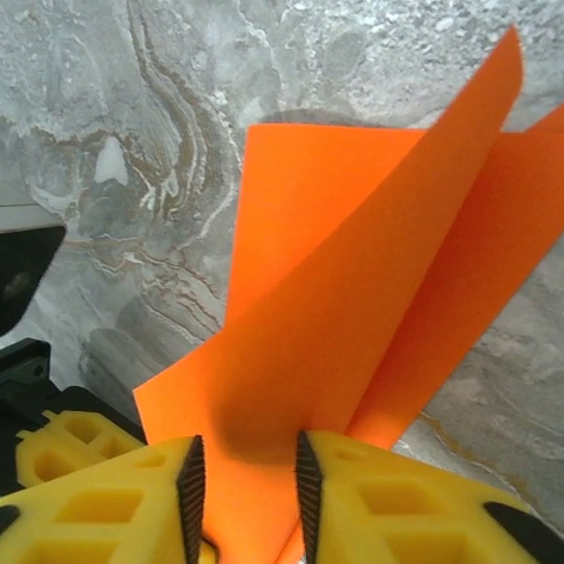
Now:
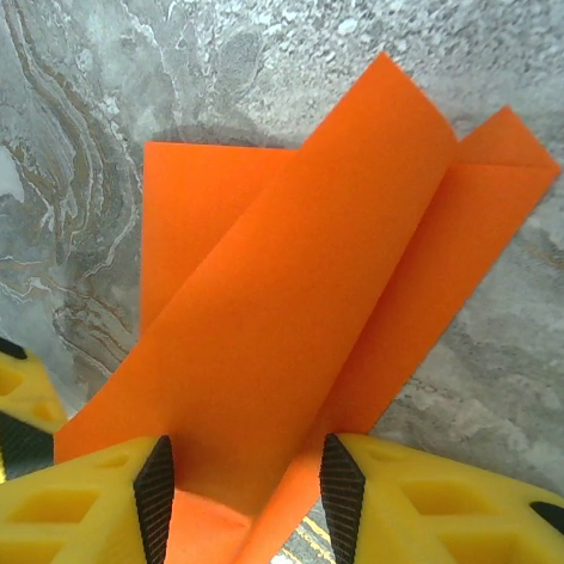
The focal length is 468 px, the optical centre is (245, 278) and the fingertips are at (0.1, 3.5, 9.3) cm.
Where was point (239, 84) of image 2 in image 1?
[342, 75]
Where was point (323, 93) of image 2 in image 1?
[418, 80]
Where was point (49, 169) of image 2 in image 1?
[155, 154]
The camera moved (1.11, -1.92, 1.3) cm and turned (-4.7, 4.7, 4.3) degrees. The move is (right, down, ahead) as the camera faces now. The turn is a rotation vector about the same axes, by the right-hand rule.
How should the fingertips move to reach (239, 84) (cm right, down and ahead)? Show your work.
Same point in image 1: (342, 75)
Lens distortion: small
Without the rotation = (342, 75) rotated by (4.7, -4.7, -4.3) degrees = (288, 25)
Disparity in y = 25 - 84 = -59 px
Pixels from centre = 25 - 278 = -253 px
Depth = (focal length * move down - pixels from centre * move ahead) / disparity = (468 * (-1.92) - (-253) * 1.3) / (-59) = (-898.56 - (-328.9)) / (-59) = -569.66 / (-59) = 9.7 cm
Right of the camera = (x - centre x) * depth / focal length = (239 - 245) * 9.7 / 468 = -0.1 cm
Down from the camera = (y - centre y) * depth / focal length = (84 - 278) * 9.7 / 468 = -4.0 cm
Offset = (right, down, depth) - fingertips = (-0.1, -4.0, 9.7) - (0.1, 3.5, 9.3) = (-0.2, -7.5, 0.4) cm
Between the fingers? no
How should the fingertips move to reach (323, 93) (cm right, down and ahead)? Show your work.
Same point in image 1: (418, 80)
Lens distortion: small
Without the rotation = (418, 80) rotated by (4.7, -4.7, -4.3) degrees = (365, 27)
Disparity in y = 27 - 93 = -66 px
Pixels from centre = 27 - 278 = -251 px
Depth = (focal length * move down - pixels from centre * move ahead) / disparity = (468 * (-1.92) - (-251) * 1.3) / (-66) = (-898.56 - (-326.3)) / (-66) = -572.26 / (-66) = 8.7 cm
Right of the camera = (x - centre x) * depth / focal length = (323 - 245) * 8.7 / 468 = 1.4 cm
Down from the camera = (y - centre y) * depth / focal length = (93 - 278) * 8.7 / 468 = -3.4 cm
Offset = (right, down, depth) - fingertips = (1.4, -3.4, 8.7) - (0.1, 3.5, 9.3) = (1.3, -6.9, -0.6) cm
Between the fingers? no
